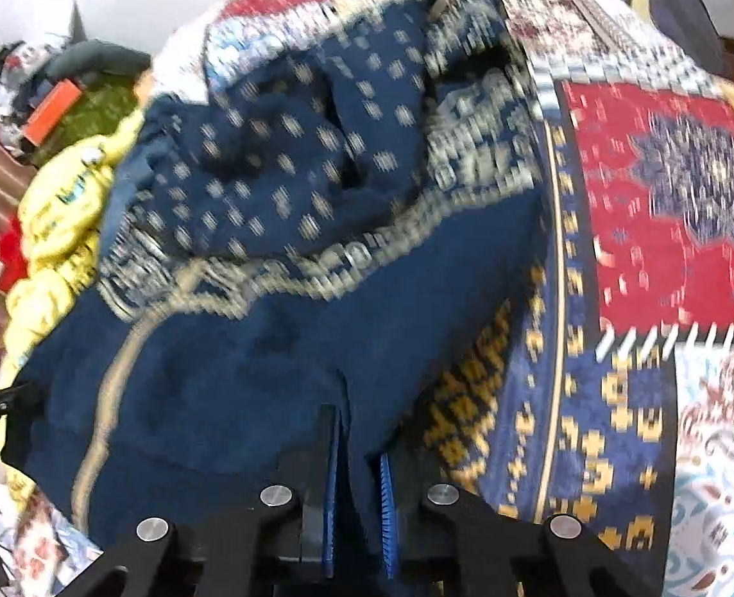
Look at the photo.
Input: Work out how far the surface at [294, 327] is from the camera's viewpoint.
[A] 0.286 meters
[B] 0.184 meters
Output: B
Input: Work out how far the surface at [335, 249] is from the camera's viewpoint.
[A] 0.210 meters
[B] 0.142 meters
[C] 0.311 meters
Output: A
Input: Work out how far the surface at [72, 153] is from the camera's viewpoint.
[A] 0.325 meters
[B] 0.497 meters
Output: B
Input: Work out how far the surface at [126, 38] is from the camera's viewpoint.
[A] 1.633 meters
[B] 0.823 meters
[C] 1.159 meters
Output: C
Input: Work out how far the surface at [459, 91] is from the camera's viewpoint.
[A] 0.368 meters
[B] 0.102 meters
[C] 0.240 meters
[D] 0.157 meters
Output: C
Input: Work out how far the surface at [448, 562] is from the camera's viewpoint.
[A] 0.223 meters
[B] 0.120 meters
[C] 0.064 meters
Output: C
